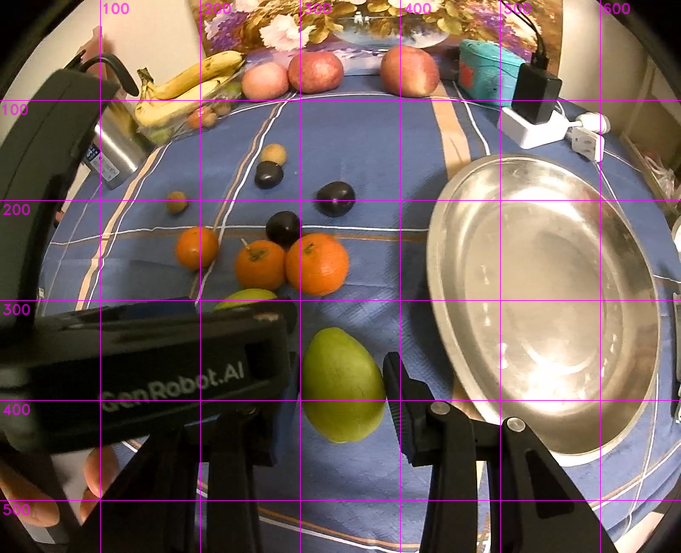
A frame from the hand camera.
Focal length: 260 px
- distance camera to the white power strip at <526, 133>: 18.8 centimetres
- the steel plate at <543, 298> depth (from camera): 14.7 centimetres
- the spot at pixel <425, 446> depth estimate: 6.5 centimetres
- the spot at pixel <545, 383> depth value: 12.5 centimetres
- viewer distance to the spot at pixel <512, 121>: 19.5 centimetres
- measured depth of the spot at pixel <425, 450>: 6.3 centimetres
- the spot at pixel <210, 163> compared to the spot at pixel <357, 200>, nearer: The spot at pixel <357, 200>
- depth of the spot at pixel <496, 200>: 17.2 centimetres
